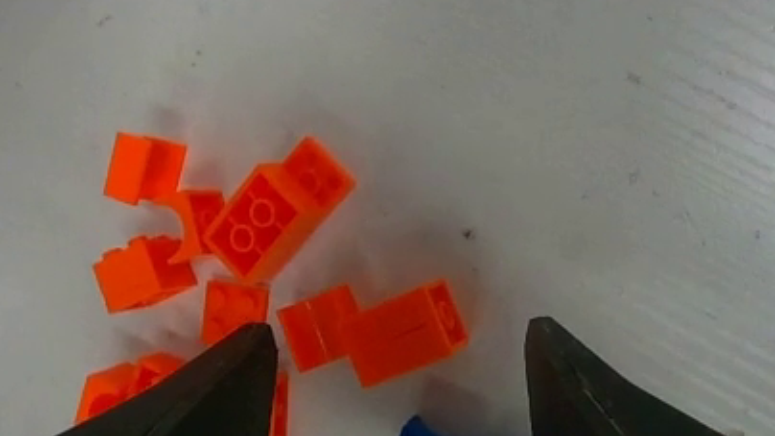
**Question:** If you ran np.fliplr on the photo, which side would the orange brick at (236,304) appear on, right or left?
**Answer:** right

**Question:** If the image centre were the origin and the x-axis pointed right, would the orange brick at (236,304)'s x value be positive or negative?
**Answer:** negative

